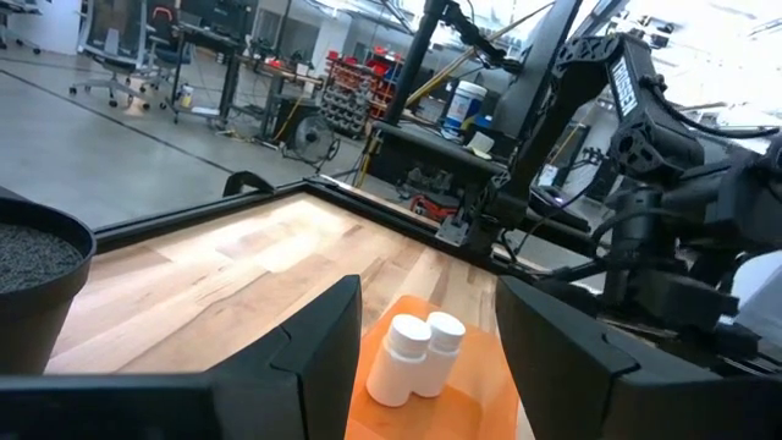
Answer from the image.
The hand-frame displacement from the fingertips to the white cap at (446, 325) is 36 mm to the right, 152 mm down and 207 mm forward.
The camera's distance to the bottle at (400, 358) comes out to 323 mm.
On the wrist cam picture, the bottle at (400, 358) is away from where the fingers aim, vertically, by 158 mm down.
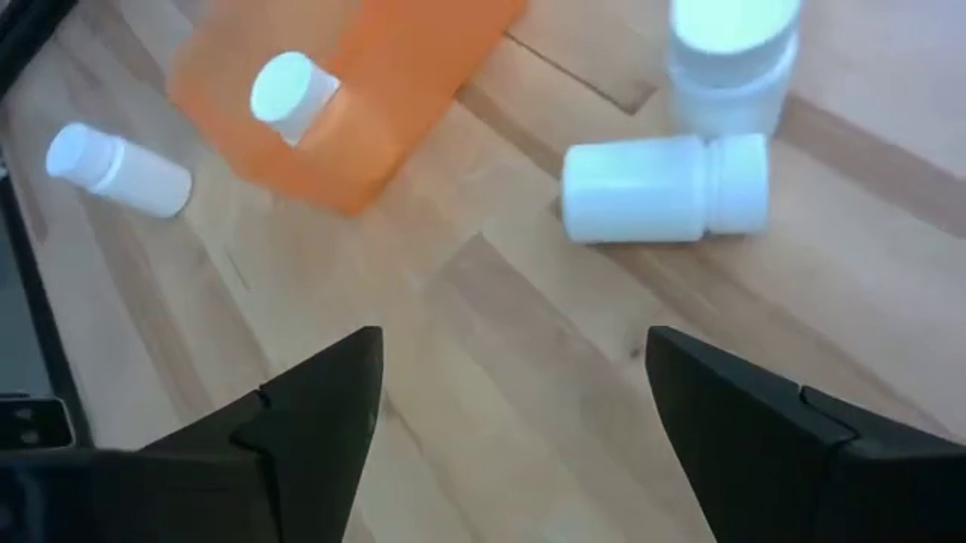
The hand-frame displacement from the fingertips to the top bottle at (313, 95) is 85 mm to the left, 52 mm up and 135 mm forward.
